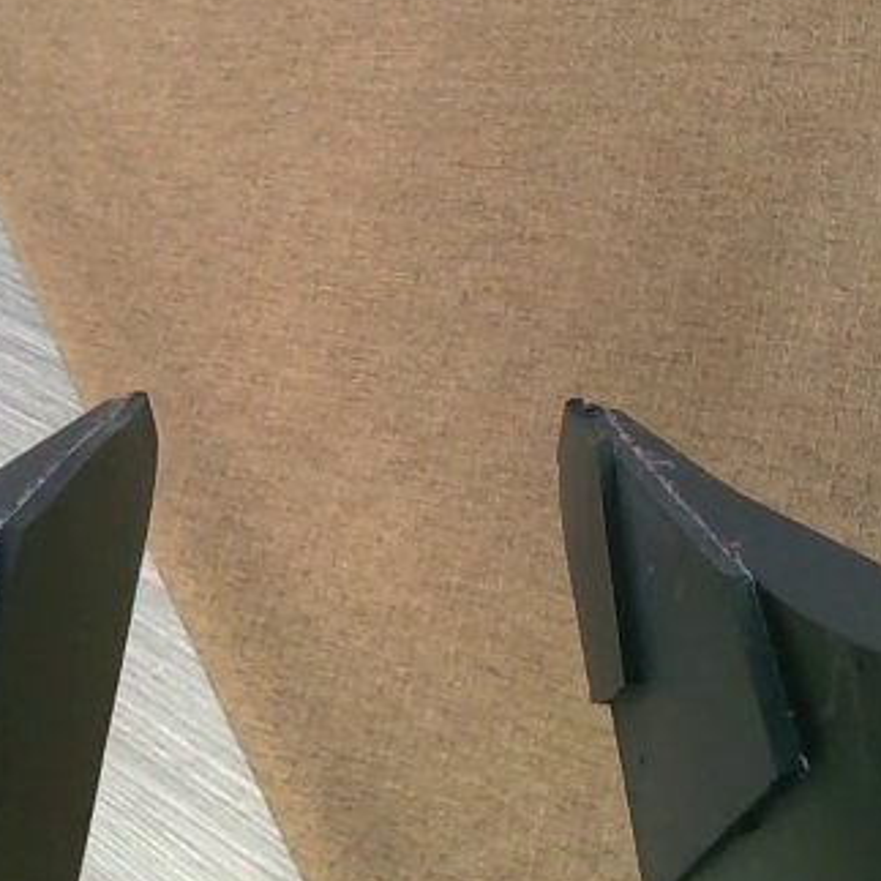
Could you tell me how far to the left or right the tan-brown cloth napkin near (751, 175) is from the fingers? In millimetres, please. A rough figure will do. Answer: 107 right
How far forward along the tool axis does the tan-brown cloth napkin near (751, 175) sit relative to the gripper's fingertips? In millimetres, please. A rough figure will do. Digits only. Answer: 138
